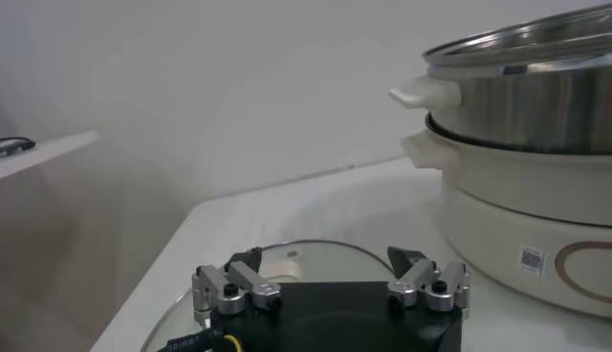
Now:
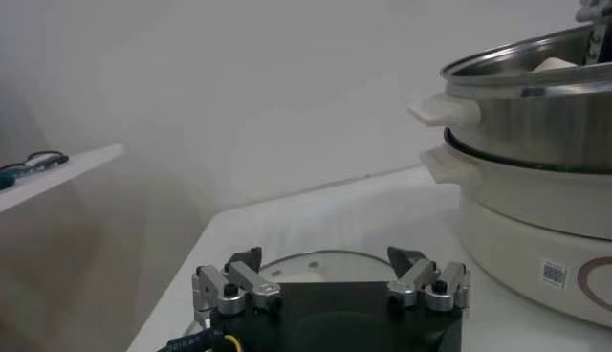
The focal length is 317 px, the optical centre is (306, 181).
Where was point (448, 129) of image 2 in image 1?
[429, 114]
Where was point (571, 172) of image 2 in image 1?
[551, 154]
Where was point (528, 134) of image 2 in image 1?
[508, 115]
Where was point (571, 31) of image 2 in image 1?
[555, 17]
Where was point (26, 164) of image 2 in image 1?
out of view
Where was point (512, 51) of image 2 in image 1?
[495, 37]
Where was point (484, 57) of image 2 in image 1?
[467, 44]
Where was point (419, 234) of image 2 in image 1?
[400, 224]
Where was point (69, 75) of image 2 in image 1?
[38, 56]
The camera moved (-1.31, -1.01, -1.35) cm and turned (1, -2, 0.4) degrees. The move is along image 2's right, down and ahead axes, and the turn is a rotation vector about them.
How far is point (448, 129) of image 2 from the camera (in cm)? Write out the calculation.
In image 1: (429, 114)
Lens distortion: small
Corrected for the turn = (429, 114) rotated by (-1, 2, -0.4) degrees = (441, 118)
Disparity in y = 118 - 129 = -11 px
Pixels from centre = 118 - 181 = -63 px
Depth = (focal length * move down - pixels from centre * move ahead) / disparity = (317 * (-1.01) - (-63) * (-1.35)) / (-11) = (-320.17 - 85.05) / (-11) = -405.22 / (-11) = 36.8 cm
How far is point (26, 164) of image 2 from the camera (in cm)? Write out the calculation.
In image 1: out of view, so can't triangulate
Depth by eye: about 50.2 cm
